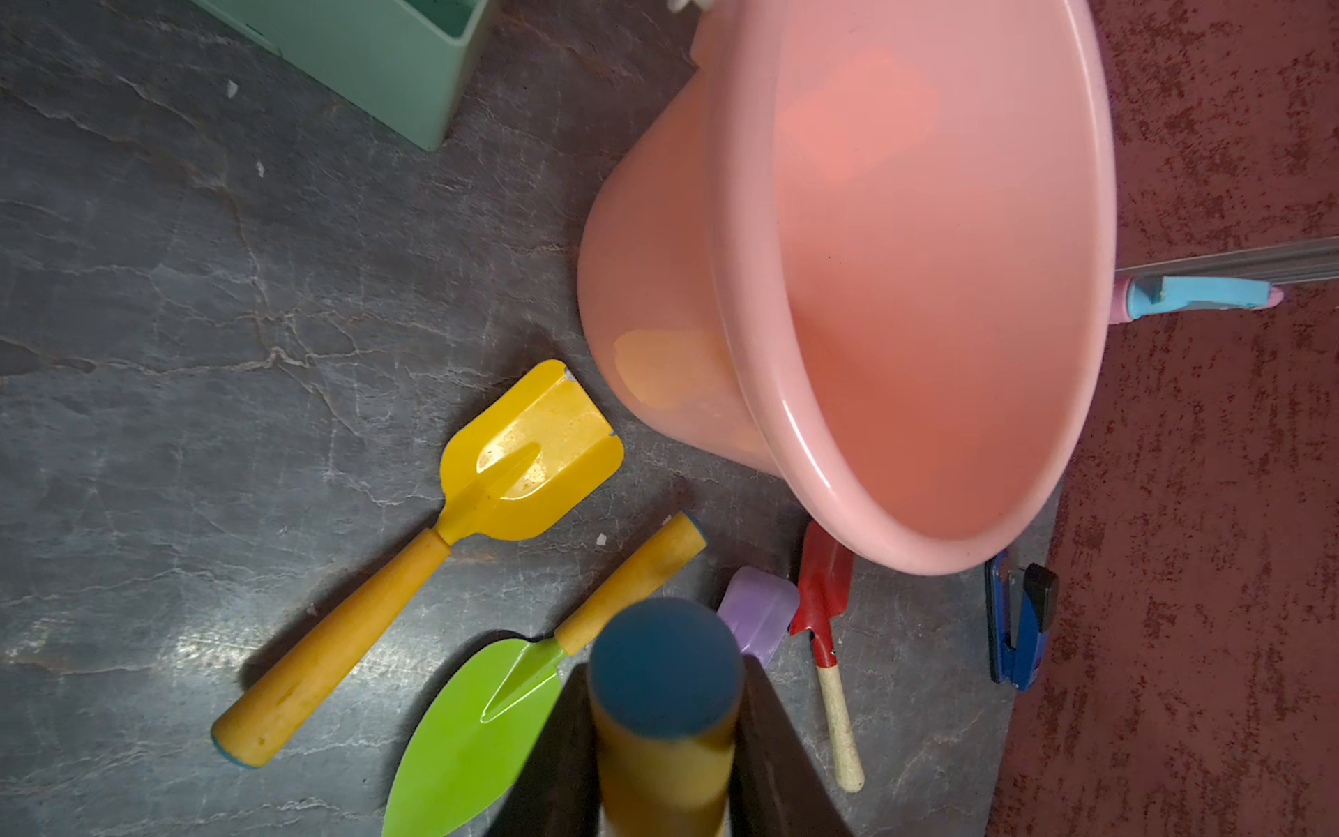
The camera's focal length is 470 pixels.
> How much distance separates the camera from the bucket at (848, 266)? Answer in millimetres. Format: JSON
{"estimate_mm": 278}
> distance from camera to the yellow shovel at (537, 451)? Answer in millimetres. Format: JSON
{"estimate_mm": 257}
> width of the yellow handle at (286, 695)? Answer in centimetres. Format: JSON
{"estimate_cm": 2.2}
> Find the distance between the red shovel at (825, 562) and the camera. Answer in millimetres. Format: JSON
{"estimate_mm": 386}
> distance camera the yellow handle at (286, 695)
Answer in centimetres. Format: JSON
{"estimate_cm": 19.0}
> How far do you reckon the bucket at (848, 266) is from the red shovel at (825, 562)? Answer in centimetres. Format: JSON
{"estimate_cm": 22.5}
